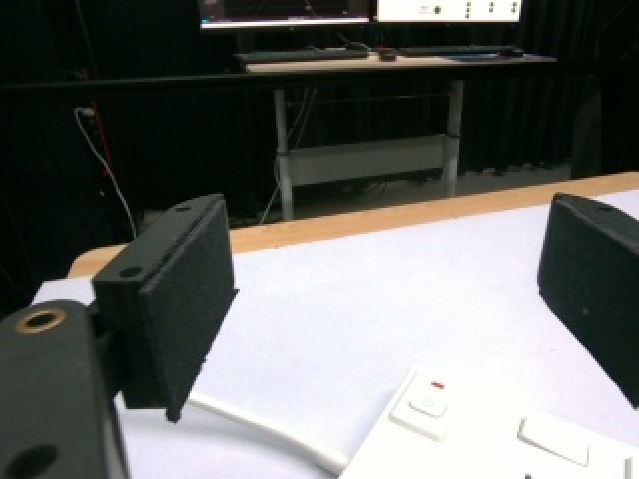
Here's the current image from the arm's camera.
### Which is closer: the spot at pixel <464, 134>, the spot at pixel <148, 138>? Use a full sentence.
Of the spot at pixel <464, 134> and the spot at pixel <148, 138>, nearest the camera position is the spot at pixel <148, 138>.

### Tell me the distance between the camera and the spot at pixel <134, 172>. (Unit: m) Use a full sentence.
The spot at pixel <134, 172> appears at a camera distance of 1.94 m.

### Is the spot at pixel <118, 184> less than 4 m away from where the picture was taken? (Y/N)
Y

### Compute the depth of the spot at pixel <134, 430> in camera coordinates. (Unit: m) Use a full sentence.
The estimated depth of the spot at pixel <134, 430> from the camera is 0.24 m.

